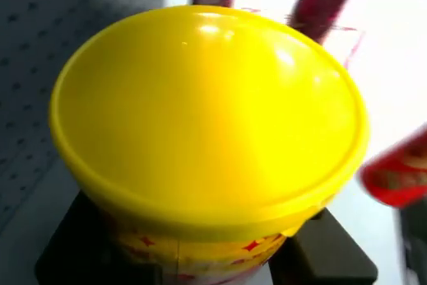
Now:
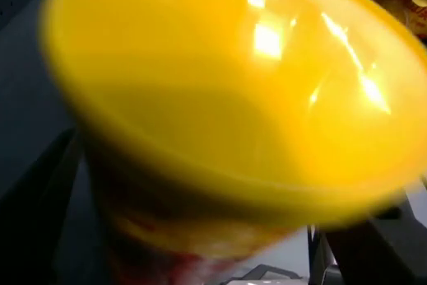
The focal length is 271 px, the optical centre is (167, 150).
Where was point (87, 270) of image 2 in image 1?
out of view
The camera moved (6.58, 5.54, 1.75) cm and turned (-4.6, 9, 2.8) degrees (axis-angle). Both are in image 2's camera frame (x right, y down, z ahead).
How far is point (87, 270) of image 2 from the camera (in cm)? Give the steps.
Match in image 1: out of view, so can't triangulate
Depth by eye ≈ 20.7 cm
